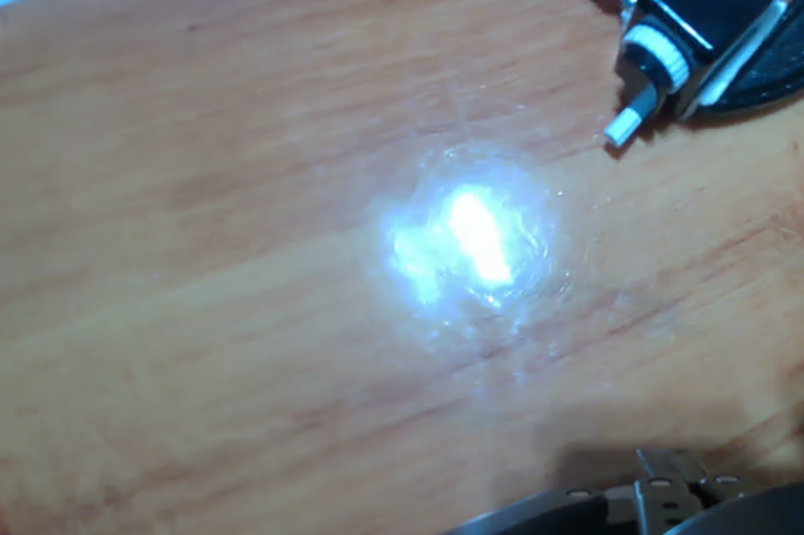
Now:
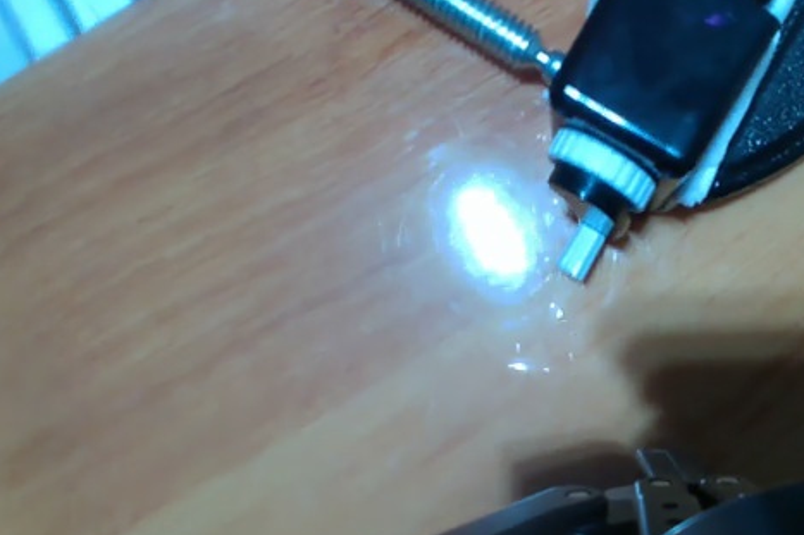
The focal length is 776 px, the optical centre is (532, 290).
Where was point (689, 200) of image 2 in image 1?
[704, 101]
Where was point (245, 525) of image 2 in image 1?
[340, 275]
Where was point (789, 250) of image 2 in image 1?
[761, 166]
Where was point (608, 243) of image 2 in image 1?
[640, 130]
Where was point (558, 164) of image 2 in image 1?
[630, 46]
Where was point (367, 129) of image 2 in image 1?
[488, 20]
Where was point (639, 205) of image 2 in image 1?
[675, 84]
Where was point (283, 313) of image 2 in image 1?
[400, 133]
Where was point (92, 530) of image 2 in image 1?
[227, 256]
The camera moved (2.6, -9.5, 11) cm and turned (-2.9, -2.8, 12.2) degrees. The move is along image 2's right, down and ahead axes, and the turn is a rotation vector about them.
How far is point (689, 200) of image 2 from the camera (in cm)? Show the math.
Same point in image 1: (704, 101)
Lens distortion: small
Without the rotation = (704, 101) rotated by (2.9, 2.8, -12.2) degrees = (697, 20)
Parallax in y = 20 - 200 = -180 px
Pixels from centre = 20 - 290 = -270 px
Depth = (focal length * move down - pixels from centre * move ahead) / parallax = (776 * (-9.5) - (-270) * 11) / (-180) = (-7372 - (-2970)) / (-180) = -4402 / (-180) = 24.5 cm
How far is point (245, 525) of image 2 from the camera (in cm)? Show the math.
Same point in image 1: (340, 275)
Lens distortion: small
Without the rotation = (340, 275) rotated by (2.9, 2.8, -12.2) degrees = (376, 273)
Parallax in y = 273 - 525 = -252 px
Pixels from centre = 273 - 290 = -17 px
Depth = (focal length * move down - pixels from centre * move ahead) / parallax = (776 * (-9.5) - (-17) * 11) / (-252) = (-7372 - (-187)) / (-252) = -7185 / (-252) = 28.5 cm
